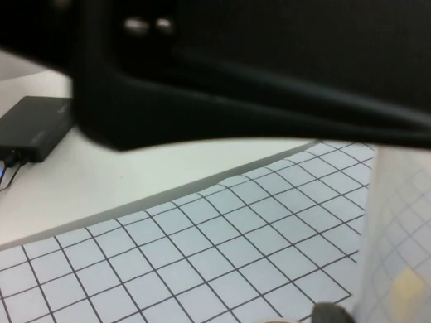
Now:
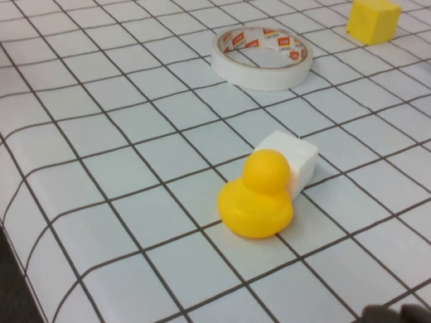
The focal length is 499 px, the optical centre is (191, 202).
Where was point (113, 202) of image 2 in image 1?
out of view
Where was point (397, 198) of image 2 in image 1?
out of view
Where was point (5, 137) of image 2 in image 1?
out of view
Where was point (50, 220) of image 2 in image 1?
out of view
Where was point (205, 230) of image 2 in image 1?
out of view
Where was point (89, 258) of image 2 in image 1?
out of view
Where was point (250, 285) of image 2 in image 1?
out of view
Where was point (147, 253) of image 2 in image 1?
out of view
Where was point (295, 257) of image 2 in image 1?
out of view
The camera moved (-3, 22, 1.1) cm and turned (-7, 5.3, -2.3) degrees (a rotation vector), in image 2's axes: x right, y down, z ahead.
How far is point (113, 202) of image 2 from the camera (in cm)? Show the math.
In image 1: out of view, so can't triangulate
Estimated depth ≈ 31.0 cm
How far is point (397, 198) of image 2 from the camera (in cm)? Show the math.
In image 1: out of view, so can't triangulate
Estimated depth ≈ 33.6 cm
